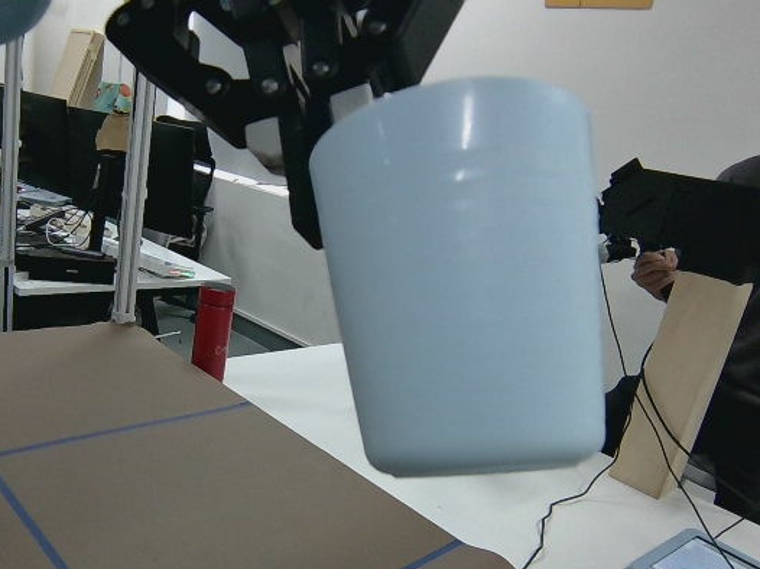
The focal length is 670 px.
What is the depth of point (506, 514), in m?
1.057
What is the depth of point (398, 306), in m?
0.159
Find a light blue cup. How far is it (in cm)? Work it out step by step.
Pixel: (457, 194)
Edge pixels: (443, 83), (482, 471)
Span in pixels = √((482 − 443)² + (471 − 83)²) = 390 px
Actual span ≈ 9.0 cm
Distance = focal length × actual span / span in pixels = 670 × 9.0 / 390 = 15.5 cm
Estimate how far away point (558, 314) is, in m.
0.156
